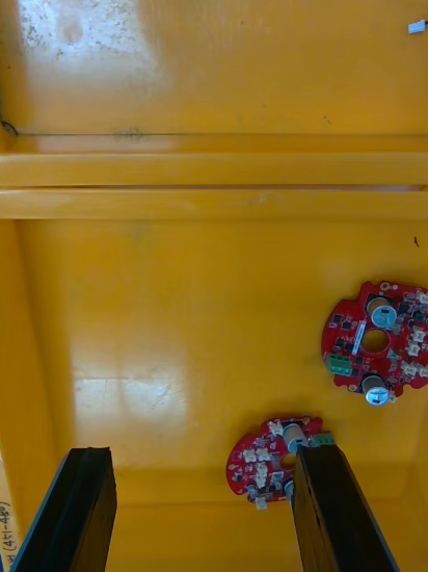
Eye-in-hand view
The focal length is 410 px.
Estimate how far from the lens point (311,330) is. 30.3 cm
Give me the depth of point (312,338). 30.6 cm
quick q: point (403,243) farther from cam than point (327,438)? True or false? False
